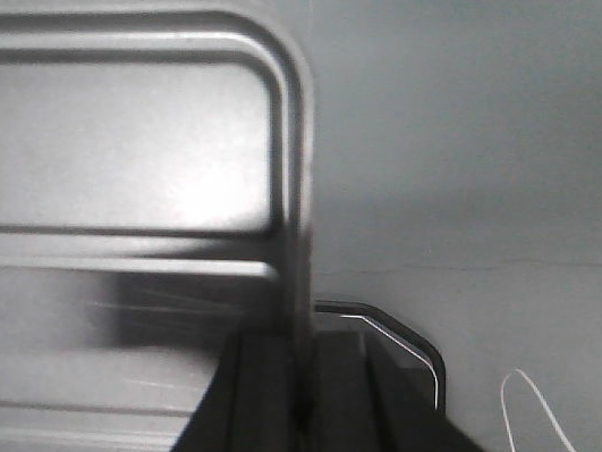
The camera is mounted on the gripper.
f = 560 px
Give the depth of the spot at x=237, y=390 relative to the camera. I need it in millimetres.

roughly 95 millimetres

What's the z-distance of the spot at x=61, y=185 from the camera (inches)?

roughly 5.2 inches

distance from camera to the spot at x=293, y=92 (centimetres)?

roughly 11.9 centimetres

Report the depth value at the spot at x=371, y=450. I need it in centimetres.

roughly 8.5 centimetres

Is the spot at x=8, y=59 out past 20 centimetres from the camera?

nope

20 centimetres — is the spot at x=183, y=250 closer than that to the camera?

yep

